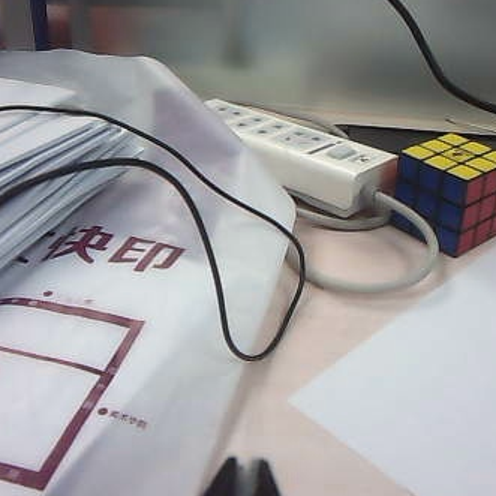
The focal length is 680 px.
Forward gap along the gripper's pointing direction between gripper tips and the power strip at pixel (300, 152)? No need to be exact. approx. 38 centimetres
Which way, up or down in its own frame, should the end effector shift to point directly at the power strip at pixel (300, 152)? down
